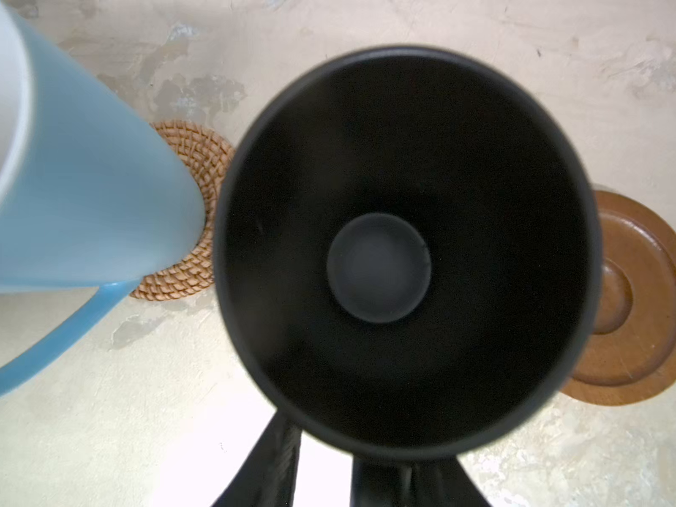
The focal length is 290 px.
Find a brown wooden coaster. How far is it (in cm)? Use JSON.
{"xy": [644, 298], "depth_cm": 15.8}
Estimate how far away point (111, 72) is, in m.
0.194
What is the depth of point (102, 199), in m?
0.092
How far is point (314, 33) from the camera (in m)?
0.193
